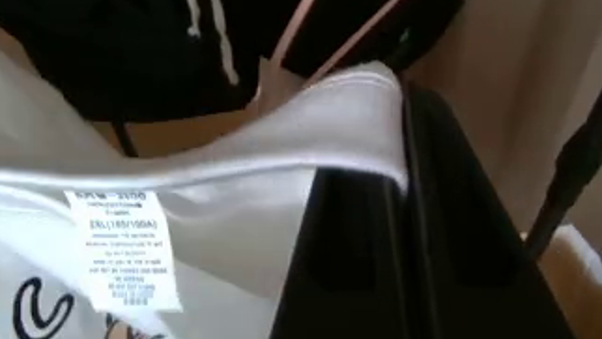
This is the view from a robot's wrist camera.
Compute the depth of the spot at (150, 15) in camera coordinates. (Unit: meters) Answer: Close to 0.606 meters.
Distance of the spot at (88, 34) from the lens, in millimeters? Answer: 621 millimeters from the camera.
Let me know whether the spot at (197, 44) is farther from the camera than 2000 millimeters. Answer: No.
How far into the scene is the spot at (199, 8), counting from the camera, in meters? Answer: Depth: 0.601 meters.
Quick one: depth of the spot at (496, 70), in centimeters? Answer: Close to 102.8 centimeters.
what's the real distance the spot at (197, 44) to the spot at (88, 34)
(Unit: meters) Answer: 0.107 meters
